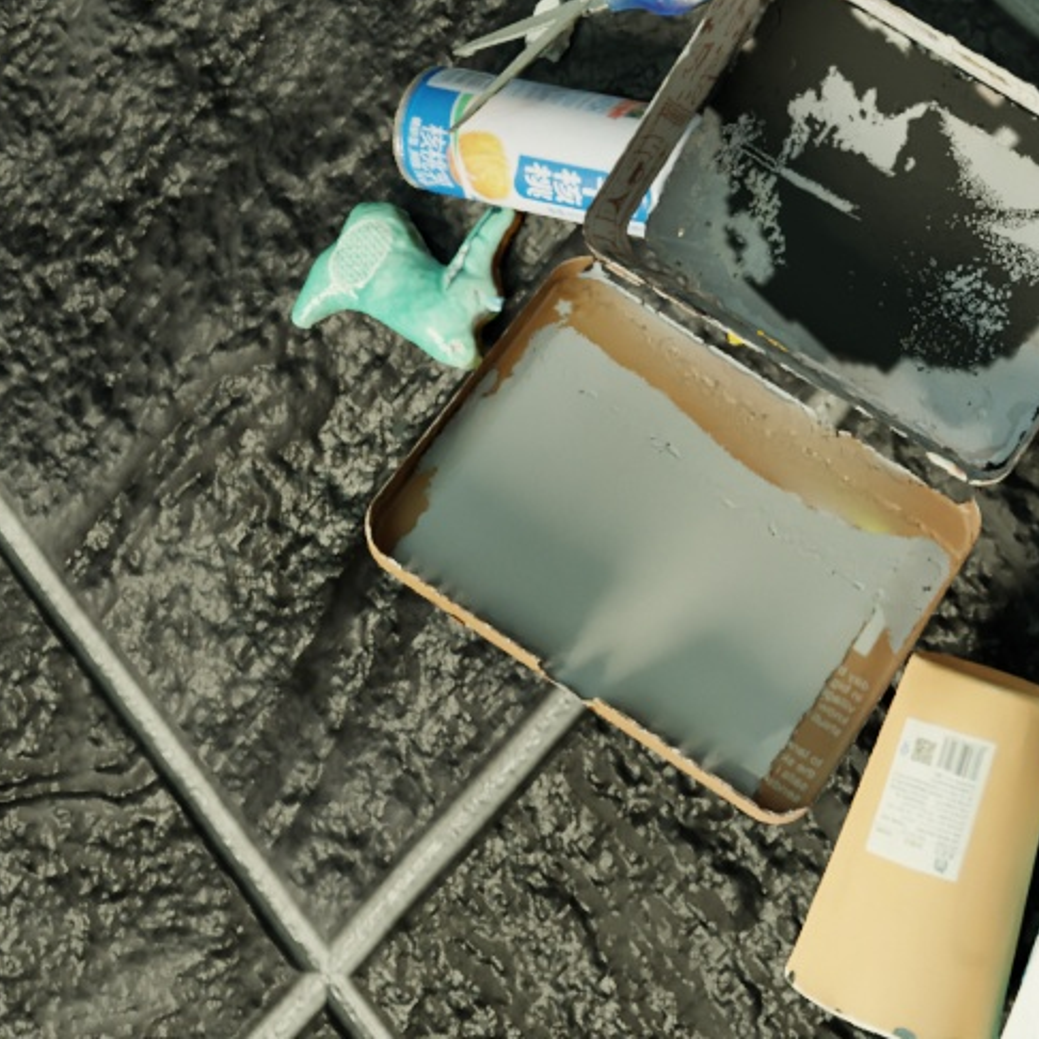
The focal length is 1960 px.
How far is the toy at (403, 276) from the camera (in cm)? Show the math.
Edge pixels: (314, 260), (502, 310)
Physical span ~ 8.2 cm
Span in pixels = sqrt((502 - 314)**2 + (310 - 260)**2) = 195 px
Depth = focal length * physical span / span in pixels = 1960 * 8.2 / 195 = 82.4 cm
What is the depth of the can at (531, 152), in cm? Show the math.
Edge pixels: (396, 118), (672, 173)
Physical span ~ 11.4 cm
Span in pixels = sqrt((672 - 396)**2 + (173 - 118)**2) = 281 px
Depth = focal length * physical span / span in pixels = 1960 * 11.4 / 281 = 79.5 cm
